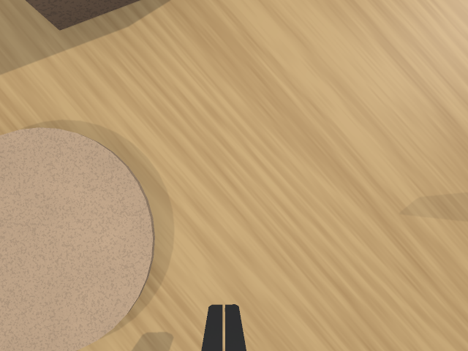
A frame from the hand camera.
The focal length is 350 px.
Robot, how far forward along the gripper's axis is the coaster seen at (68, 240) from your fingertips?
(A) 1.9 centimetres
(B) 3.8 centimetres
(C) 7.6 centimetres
B

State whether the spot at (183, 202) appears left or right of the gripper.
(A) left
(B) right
A

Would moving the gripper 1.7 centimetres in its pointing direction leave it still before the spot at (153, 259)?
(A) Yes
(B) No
A

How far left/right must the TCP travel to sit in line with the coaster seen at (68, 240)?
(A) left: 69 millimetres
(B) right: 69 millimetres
A

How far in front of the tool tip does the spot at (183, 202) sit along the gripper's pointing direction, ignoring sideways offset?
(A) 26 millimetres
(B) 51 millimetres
B

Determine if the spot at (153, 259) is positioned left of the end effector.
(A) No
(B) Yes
B

